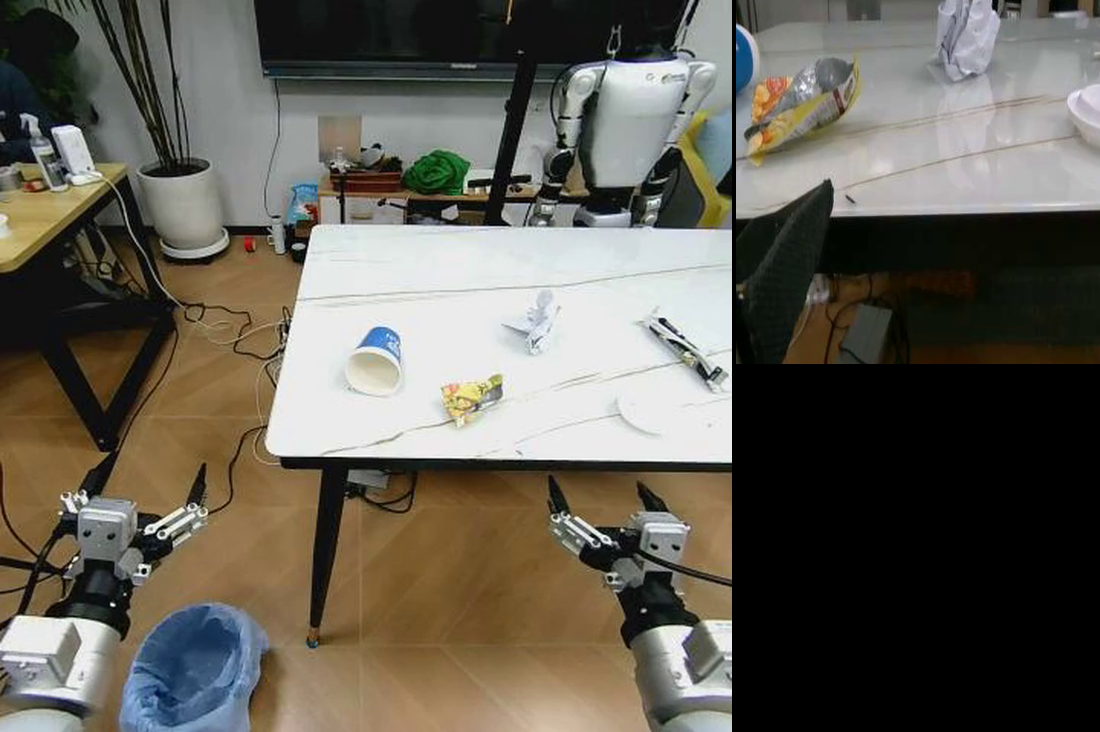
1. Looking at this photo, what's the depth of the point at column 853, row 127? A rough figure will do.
Around 30 cm.
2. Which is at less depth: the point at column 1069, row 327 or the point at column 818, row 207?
The point at column 818, row 207 is nearer.
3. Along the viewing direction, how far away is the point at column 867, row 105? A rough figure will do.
35 cm.
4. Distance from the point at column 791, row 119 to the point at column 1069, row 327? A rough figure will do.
Around 107 cm, point to point.
